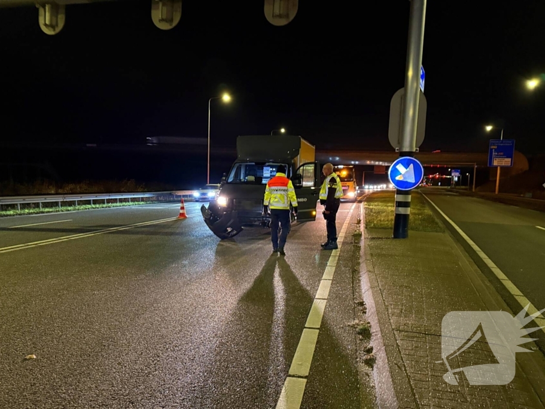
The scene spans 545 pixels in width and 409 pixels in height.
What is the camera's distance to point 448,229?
13091mm

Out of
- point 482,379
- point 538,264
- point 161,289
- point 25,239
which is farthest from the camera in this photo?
point 25,239

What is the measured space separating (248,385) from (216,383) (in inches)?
10.4

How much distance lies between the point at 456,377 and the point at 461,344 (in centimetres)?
61

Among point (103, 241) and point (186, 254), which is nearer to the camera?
point (186, 254)

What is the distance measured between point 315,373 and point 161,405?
129 centimetres

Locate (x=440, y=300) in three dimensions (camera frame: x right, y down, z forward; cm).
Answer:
(209, 120, 466)

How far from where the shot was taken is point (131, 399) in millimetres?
2874

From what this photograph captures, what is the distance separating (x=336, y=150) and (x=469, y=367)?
46.3 meters

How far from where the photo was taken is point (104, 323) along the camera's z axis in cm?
432

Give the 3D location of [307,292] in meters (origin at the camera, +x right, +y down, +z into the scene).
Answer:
(0.51, 1.29, 5.49)

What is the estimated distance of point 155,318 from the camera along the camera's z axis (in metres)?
4.48

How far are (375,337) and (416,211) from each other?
45.9 feet

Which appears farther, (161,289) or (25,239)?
(25,239)

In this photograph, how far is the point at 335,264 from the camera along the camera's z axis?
7314 mm

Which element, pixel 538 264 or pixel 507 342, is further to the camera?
pixel 538 264

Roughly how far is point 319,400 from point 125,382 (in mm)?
1595

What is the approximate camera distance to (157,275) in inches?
248

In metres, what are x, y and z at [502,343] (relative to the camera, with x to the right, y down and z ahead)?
(2.25, 1.36, 3.66)

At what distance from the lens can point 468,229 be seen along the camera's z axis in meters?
13.2

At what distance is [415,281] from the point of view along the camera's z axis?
17.9 feet

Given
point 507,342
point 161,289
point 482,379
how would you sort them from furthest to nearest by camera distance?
point 161,289 → point 507,342 → point 482,379

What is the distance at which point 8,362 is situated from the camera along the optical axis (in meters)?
3.41
